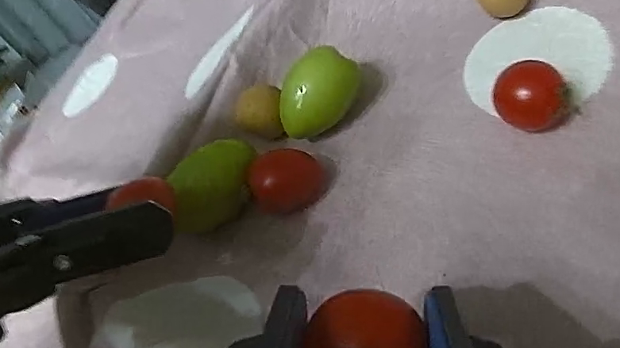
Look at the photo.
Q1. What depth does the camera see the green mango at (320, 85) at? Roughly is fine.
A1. 21 centimetres

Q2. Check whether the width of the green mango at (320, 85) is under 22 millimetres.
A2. no

